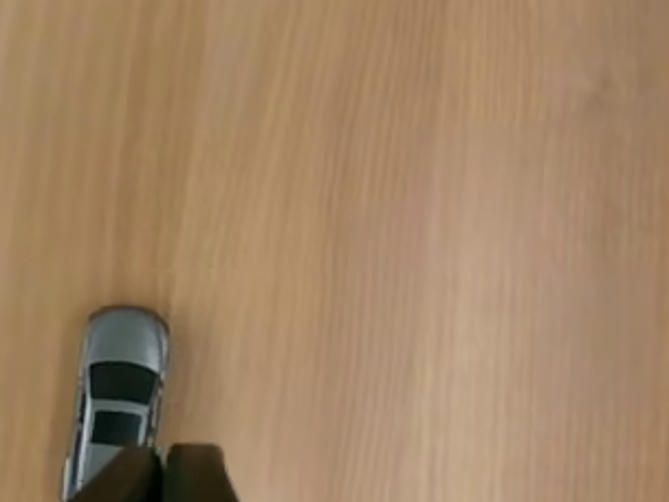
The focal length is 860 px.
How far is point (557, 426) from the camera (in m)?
0.293
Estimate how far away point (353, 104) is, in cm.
29.2
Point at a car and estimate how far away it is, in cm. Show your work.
Pixel: (124, 351)
Edges: (75, 400), (158, 412)
Span in pixels = sqrt((158 - 75)^2 + (412 - 400)^2) = 84 px
Real span: about 2.5 cm
Depth = focal length * real span / span in pixels = 860 * 2.5 / 84 = 25.6 cm
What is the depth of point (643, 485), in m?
0.295
